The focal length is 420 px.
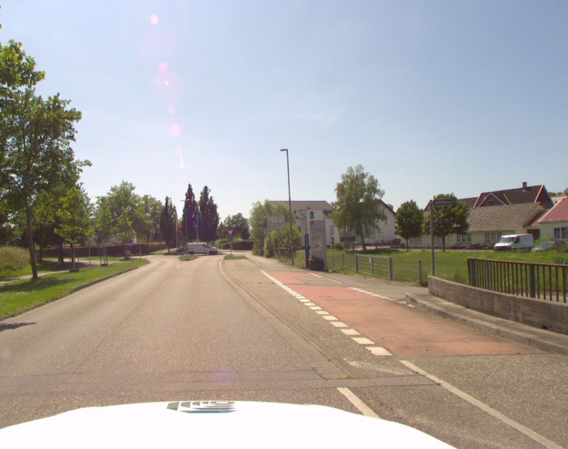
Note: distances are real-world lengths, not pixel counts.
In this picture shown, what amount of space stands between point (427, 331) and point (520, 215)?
231ft

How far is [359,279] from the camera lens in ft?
65.5

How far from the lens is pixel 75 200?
106 ft

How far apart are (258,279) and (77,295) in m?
8.12

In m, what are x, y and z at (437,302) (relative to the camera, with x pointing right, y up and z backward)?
(3.27, -1.73, -10.18)

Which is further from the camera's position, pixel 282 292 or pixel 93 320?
pixel 282 292

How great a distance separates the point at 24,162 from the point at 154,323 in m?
21.0

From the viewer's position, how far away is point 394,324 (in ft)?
27.1

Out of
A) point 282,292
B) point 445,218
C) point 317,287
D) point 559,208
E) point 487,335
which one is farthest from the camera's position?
point 559,208

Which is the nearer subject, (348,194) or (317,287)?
(317,287)

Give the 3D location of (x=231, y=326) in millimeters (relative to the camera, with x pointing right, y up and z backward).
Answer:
(-1023, -1881, -7704)

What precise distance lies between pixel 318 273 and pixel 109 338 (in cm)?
1813

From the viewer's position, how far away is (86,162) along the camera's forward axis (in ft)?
85.3

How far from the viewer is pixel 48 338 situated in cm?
649

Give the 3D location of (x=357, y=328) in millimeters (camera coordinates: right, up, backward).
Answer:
(1209, -1829, -7739)

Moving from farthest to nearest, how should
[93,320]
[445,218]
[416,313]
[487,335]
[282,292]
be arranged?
[445,218] → [282,292] → [416,313] → [93,320] → [487,335]

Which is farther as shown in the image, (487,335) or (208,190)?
(208,190)

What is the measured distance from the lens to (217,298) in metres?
11.9

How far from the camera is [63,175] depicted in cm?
2370

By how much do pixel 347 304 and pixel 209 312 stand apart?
11.5ft

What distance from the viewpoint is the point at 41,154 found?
2402 centimetres

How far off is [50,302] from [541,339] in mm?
12193

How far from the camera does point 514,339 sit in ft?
23.1
